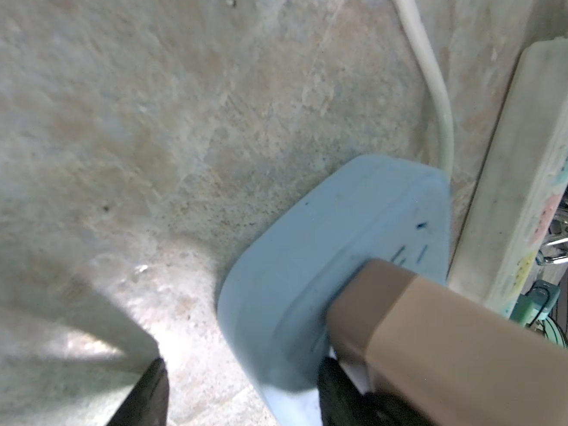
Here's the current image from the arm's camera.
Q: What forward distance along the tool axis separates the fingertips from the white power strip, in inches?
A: ~4.2 inches
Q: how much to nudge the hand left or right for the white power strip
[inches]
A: right 6.9 inches
